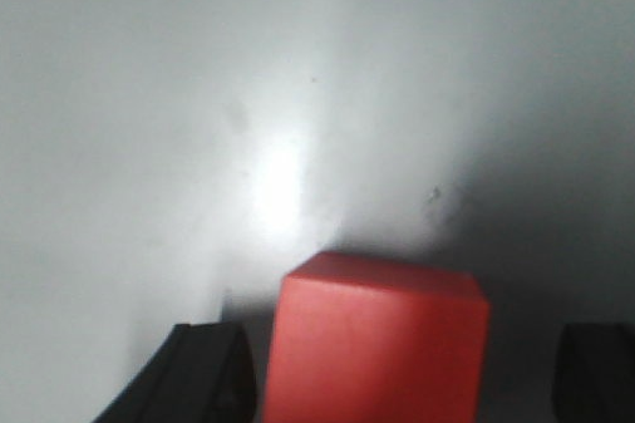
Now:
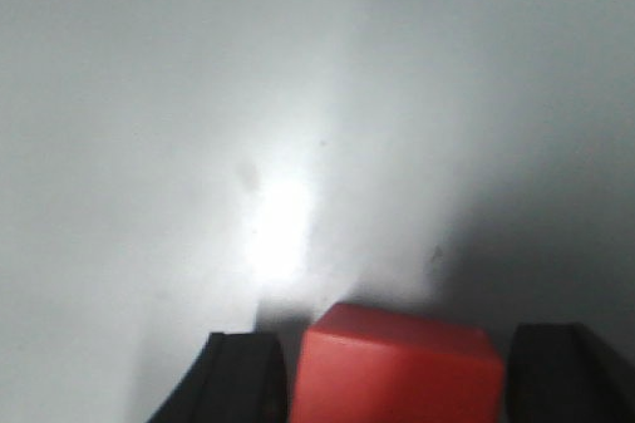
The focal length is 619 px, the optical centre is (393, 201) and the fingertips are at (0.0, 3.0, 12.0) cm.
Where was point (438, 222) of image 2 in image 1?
[437, 163]
